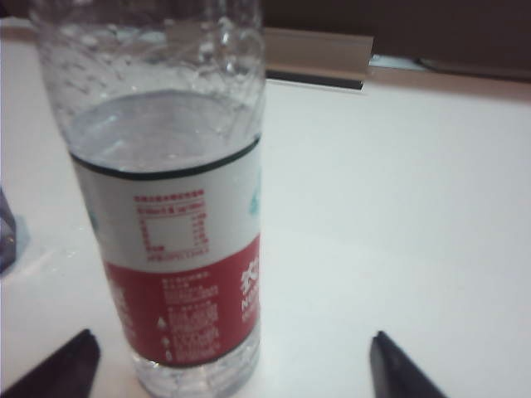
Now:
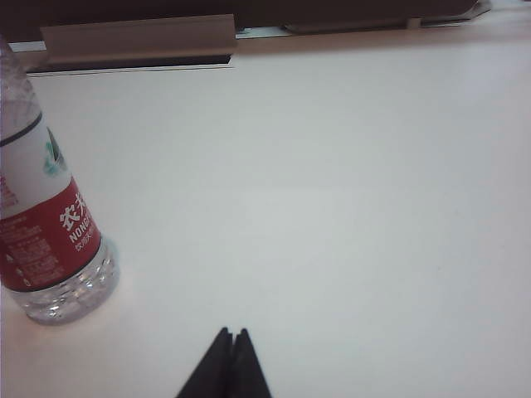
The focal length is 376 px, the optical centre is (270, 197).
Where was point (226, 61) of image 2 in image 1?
[359, 87]
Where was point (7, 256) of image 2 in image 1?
[160, 320]
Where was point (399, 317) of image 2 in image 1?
out of view
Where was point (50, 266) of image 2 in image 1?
[207, 341]
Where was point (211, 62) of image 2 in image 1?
[344, 86]
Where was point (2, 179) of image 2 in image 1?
[202, 216]
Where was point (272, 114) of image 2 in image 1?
[428, 160]
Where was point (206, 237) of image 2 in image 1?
[372, 318]
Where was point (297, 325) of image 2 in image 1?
out of view
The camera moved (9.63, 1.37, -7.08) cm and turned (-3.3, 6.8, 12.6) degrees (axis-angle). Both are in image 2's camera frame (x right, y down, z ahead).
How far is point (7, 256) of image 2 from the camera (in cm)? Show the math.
In image 1: (160, 320)
Lens distortion: small
Without the rotation = (160, 320) rotated by (3.3, -6.8, -12.6) degrees = (141, 327)
Parallax in x = 141 - 7 = 134 px
Pixels from centre = 141 - 270 = -129 px
Depth = (focal length * move right - pixels from centre * move ahead) / parallax = (376 * 9.63 - (-129) * (-7.08)) / 134 = (3620.88 - 913.32) / 134 = 2707.56 / 134 = 20.2 cm
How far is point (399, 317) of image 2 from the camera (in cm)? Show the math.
In image 1: out of view, so can't triangulate
Depth ~ 23.0 cm
